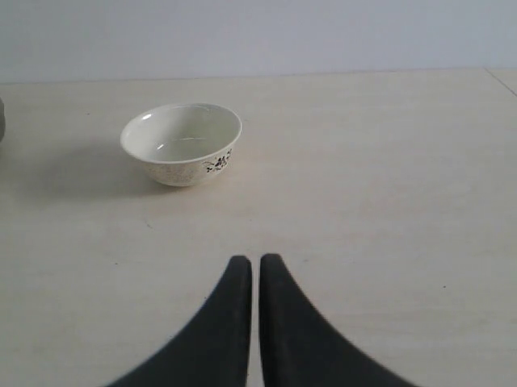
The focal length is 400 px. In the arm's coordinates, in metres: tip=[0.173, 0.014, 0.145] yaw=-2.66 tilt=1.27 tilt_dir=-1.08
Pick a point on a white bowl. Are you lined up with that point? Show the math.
White bowl: at (182, 143)
Where the gripper would land, going straight down: below the image
Error right in the image ≈ -0.090 m
Error up in the image ≈ 0.324 m
Image right, in the arm's axes = (cos(yaw), sin(yaw)) = (cos(-2.66), sin(-2.66)) = (-0.886, -0.463)
Image up, in the arm's axes = (-sin(yaw), cos(yaw)) = (0.463, -0.886)
Move = error right × image right + error up × image up = -0.090 × (-0.886, -0.463) + 0.324 × (0.463, -0.886) = (0.230, -0.245) m
New position = tip + move = (0.173, 0.014) + (0.230, -0.245) = (0.403, -0.231) m
Length of the move = √(0.230² + (-0.245)²) = 0.336 m
Lined up (within 0.02 m)? 0.336 ≥ 0.02, so no
